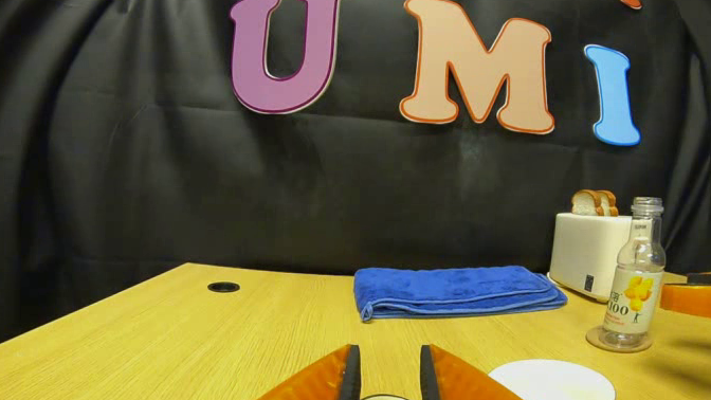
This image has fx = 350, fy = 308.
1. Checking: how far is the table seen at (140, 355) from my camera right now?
The depth is 0.249 metres.
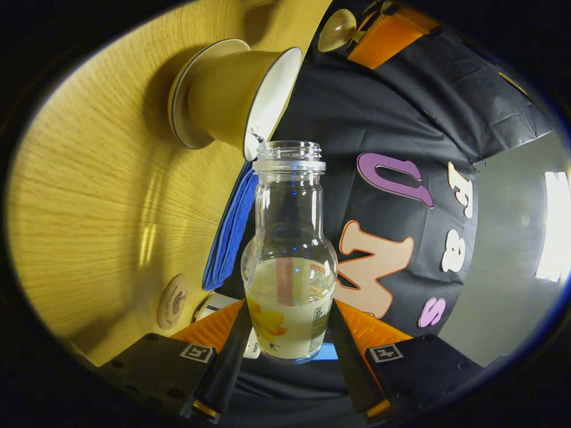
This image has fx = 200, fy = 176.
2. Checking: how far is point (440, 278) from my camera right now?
The depth is 0.598 metres.
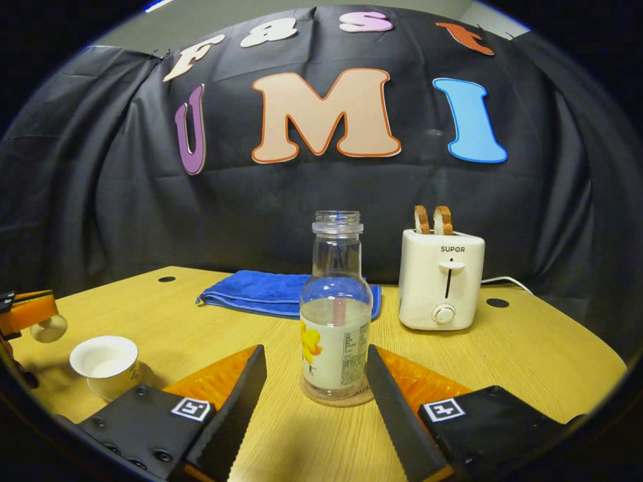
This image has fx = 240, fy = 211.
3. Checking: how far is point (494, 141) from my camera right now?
The depth is 0.401 metres.
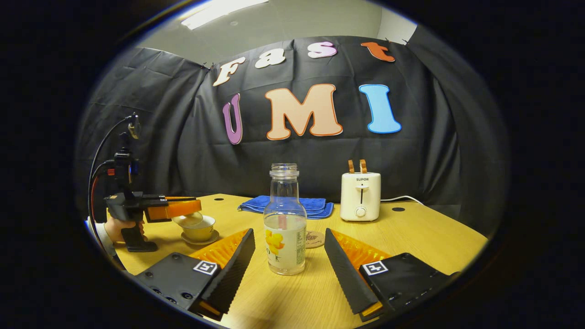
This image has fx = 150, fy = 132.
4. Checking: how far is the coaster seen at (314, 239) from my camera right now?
The depth is 0.289 metres.
